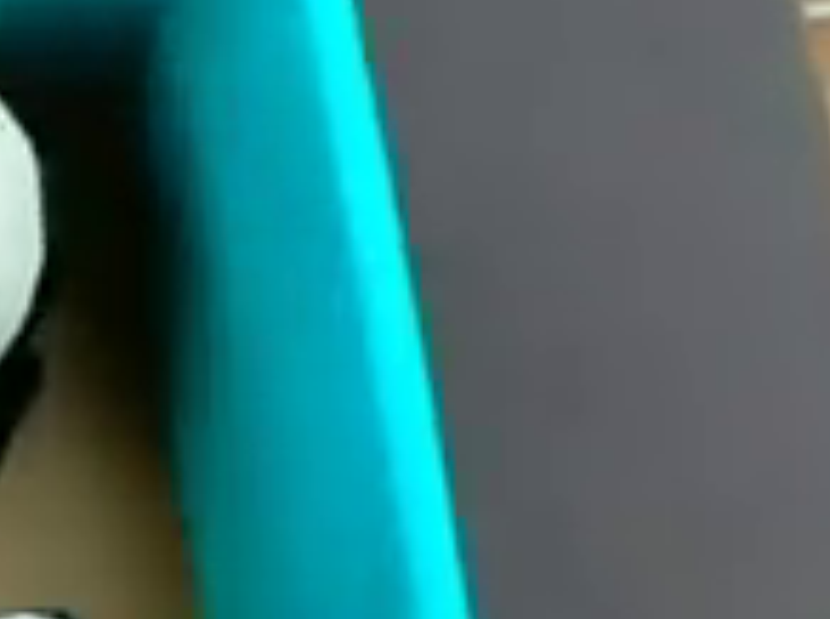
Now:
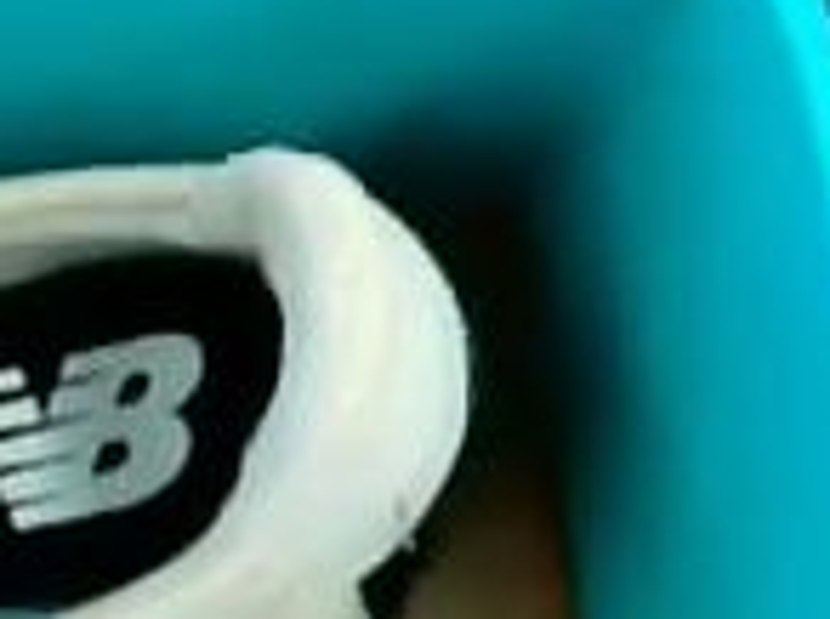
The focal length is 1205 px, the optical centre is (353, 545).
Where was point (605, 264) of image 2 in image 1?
[176, 134]
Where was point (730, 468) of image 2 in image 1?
[256, 290]
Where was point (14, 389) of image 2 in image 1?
out of view
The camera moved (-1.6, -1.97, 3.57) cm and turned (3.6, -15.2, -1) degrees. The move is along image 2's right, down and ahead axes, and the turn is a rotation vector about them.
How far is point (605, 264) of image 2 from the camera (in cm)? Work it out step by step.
Same point in image 1: (176, 134)
Lens distortion: too large to triangulate
Estimated depth ≈ 20.8 cm
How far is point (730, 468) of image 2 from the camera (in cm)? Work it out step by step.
Same point in image 1: (256, 290)
Lens distortion: too large to triangulate
Estimated depth ≈ 16.8 cm
